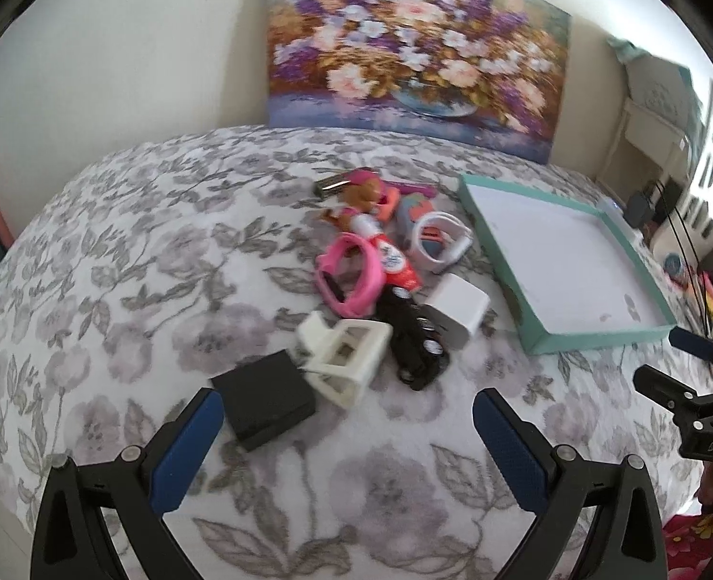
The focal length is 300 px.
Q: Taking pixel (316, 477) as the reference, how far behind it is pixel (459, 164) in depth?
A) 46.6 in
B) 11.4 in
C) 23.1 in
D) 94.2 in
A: B) 11.4 in
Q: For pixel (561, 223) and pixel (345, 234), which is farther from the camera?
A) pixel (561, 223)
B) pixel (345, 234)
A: A) pixel (561, 223)
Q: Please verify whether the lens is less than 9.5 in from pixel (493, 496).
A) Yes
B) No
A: A) Yes
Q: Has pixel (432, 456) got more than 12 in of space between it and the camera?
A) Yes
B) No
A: B) No
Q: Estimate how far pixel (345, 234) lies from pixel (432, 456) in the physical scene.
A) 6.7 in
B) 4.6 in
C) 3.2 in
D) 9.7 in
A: A) 6.7 in
